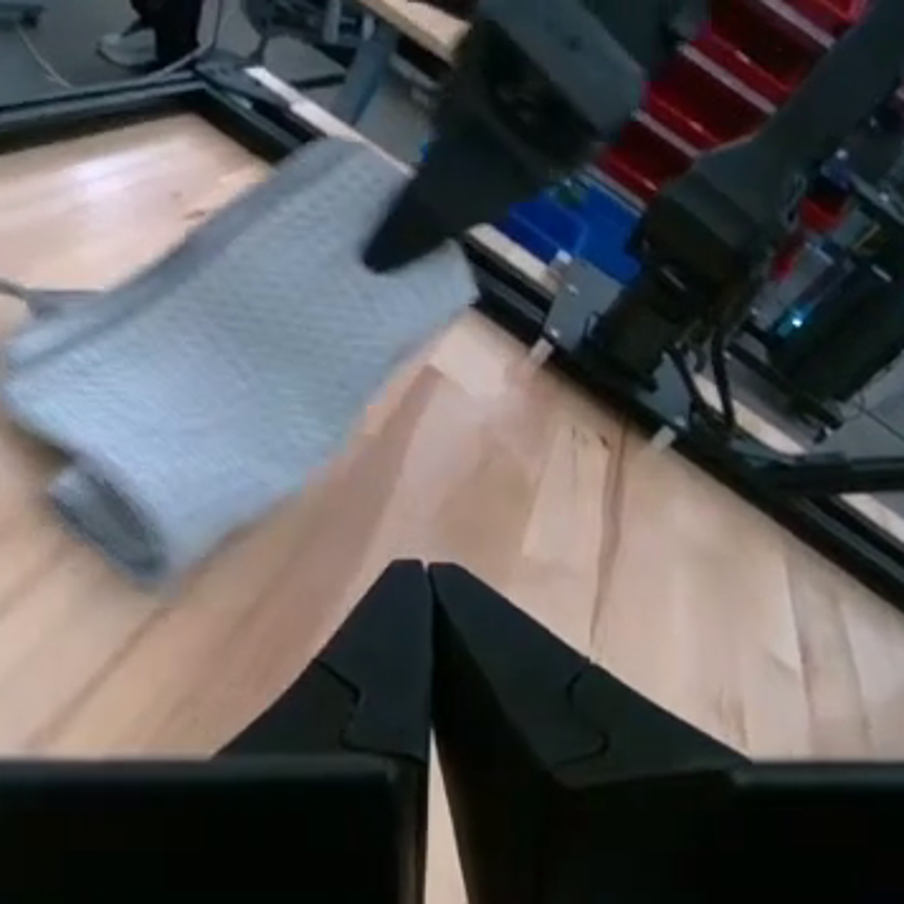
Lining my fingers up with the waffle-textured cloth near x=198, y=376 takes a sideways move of 7.3 cm to the left.
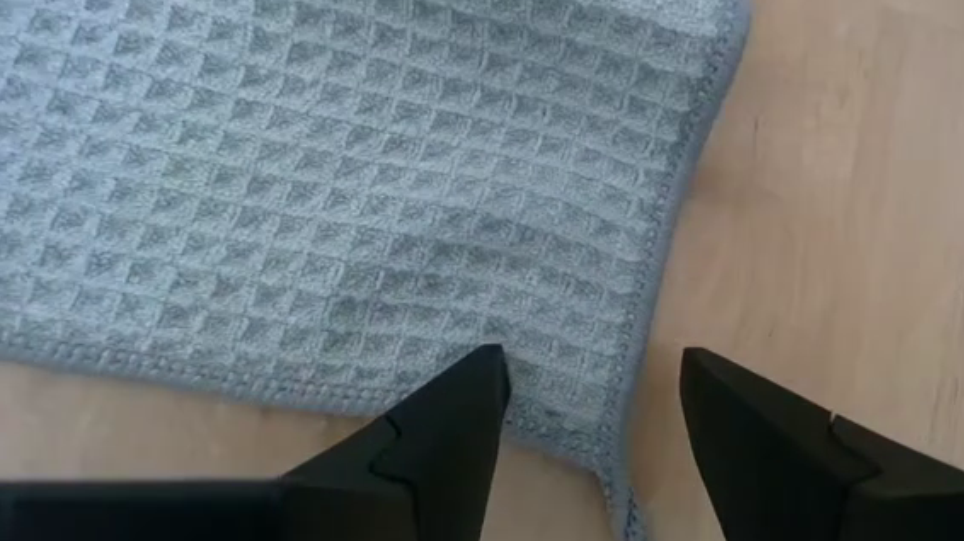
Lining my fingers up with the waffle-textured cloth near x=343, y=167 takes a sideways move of 5.0 cm to the left.
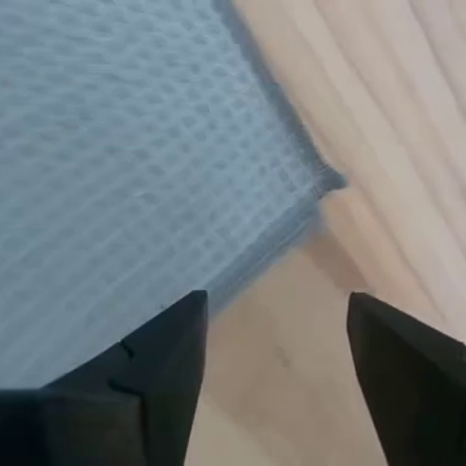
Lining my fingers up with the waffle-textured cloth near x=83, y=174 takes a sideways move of 6.6 cm to the left.
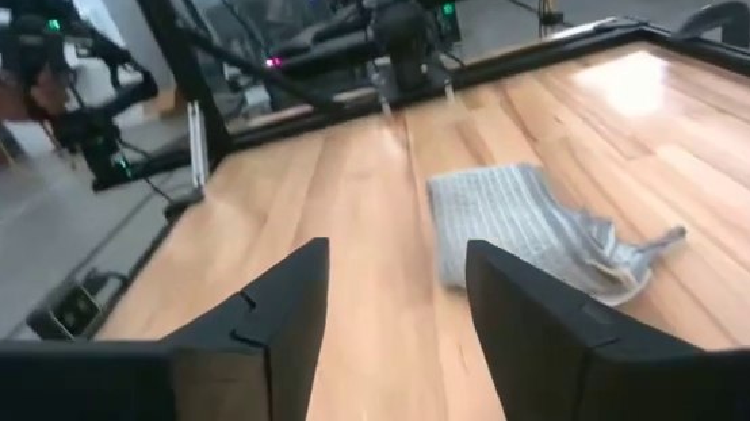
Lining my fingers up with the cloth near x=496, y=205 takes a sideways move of 8.5 cm to the right.
